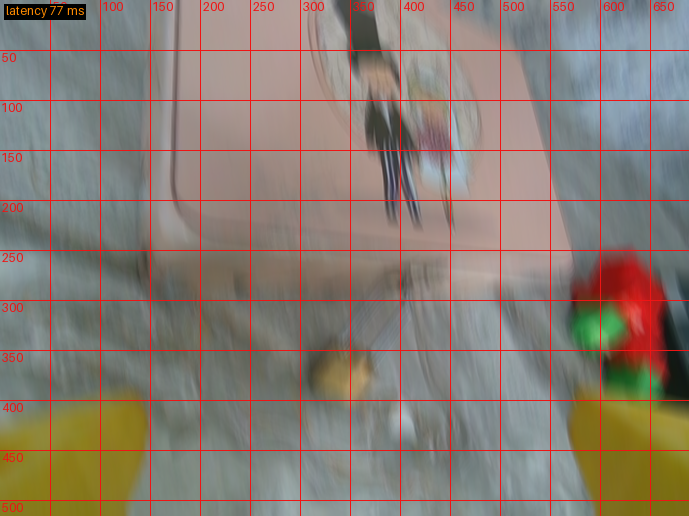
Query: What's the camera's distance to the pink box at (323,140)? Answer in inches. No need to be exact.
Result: 7 in
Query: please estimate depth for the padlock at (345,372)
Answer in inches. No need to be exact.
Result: 9 in
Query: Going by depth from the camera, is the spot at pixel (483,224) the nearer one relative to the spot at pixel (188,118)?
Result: No
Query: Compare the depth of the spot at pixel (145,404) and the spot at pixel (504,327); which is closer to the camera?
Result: The spot at pixel (145,404)
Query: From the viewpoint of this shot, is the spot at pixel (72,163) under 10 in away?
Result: Yes
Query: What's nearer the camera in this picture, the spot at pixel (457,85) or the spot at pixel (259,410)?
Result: The spot at pixel (259,410)
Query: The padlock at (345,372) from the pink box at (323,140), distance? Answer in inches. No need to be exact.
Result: 5 in
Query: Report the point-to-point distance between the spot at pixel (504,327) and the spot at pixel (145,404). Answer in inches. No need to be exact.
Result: 11 in
